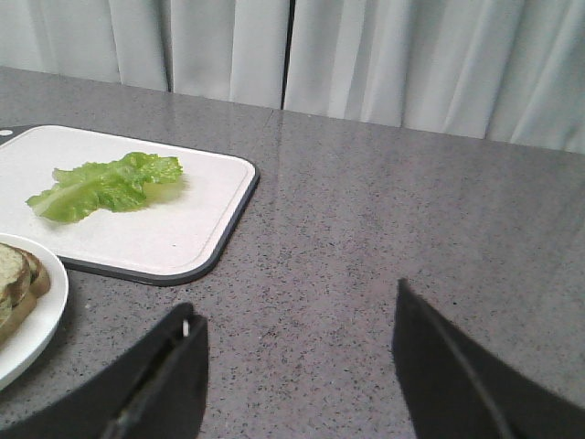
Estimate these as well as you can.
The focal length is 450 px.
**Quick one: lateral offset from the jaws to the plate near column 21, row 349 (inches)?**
Left: 7.3 inches.

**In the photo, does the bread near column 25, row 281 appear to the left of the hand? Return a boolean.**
True

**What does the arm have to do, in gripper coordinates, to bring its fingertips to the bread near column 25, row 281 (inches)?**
Left: 7.6 inches, down: 3.6 inches and forward: 7.4 inches.

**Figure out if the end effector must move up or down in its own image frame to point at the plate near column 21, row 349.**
Down.

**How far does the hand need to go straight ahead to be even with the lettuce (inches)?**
Approximately 13.0 inches.

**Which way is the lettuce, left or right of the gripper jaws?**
Left.

